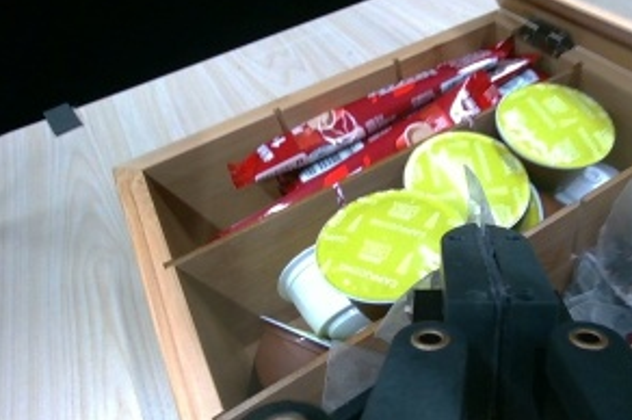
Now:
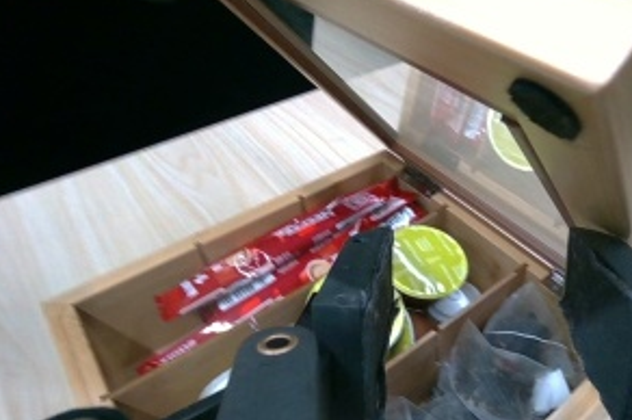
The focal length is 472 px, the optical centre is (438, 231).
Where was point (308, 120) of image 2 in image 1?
[401, 12]
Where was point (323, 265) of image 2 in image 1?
[425, 129]
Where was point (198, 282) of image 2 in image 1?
[275, 146]
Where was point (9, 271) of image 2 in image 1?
[105, 164]
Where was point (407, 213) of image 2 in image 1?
[529, 76]
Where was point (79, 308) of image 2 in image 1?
[148, 174]
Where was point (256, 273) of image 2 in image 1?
[343, 140]
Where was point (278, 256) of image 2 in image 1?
[369, 120]
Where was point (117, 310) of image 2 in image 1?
[192, 184]
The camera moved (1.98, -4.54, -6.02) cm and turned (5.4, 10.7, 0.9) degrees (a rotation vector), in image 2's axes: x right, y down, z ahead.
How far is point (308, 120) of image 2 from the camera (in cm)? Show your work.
Same point in image 1: (401, 12)
Lens distortion: small
With the camera's turn undone = (401, 12) rotated by (-5.4, -10.7, -0.9) degrees = (310, 59)
Shift in y = 59 - 120 = -61 px
Pixels from centre = 59 - 231 = -172 px
Depth = (focal length * move down - pixels from centre * move ahead) / shift = (472 * (-4.54) - (-172) * (-6.02)) / (-61) = (-2142.88 - 1035.44) / (-61) = -3178.32 / (-61) = 52.1 cm
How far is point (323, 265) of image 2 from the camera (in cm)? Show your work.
Same point in image 1: (425, 129)
Lens distortion: small
With the camera's turn undone = (425, 129) rotated by (-5.4, -10.7, -0.9) degrees = (335, 174)
Shift in y = 174 - 265 = -91 px
Pixels from centre = 174 - 231 = -57 px
Depth = (focal length * move down - pixels from centre * move ahead) / shift = (472 * (-4.54) - (-57) * (-6.02)) / (-91) = (-2142.88 - 343.14) / (-91) = -2486.02 / (-91) = 27.3 cm
